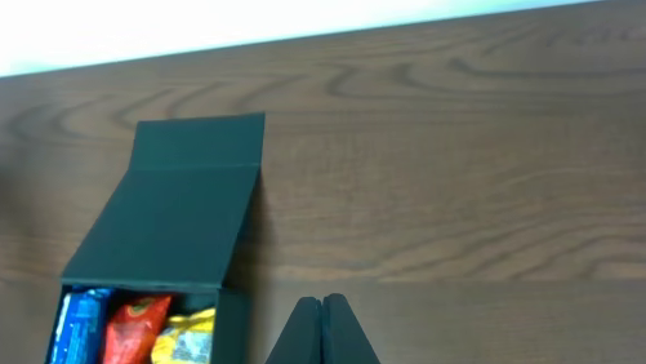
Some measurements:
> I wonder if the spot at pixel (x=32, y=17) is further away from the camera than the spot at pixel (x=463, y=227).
yes
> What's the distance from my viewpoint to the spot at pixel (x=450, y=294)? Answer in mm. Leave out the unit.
461
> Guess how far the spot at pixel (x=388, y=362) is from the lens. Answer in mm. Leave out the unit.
451
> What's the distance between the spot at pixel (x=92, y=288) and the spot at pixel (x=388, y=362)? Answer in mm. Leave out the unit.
342
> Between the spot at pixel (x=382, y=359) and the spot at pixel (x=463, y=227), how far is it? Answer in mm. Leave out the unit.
171
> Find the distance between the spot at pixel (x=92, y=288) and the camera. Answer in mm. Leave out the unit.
473
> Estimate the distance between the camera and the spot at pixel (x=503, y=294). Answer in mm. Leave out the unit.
451
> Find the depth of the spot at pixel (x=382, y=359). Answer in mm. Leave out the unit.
453
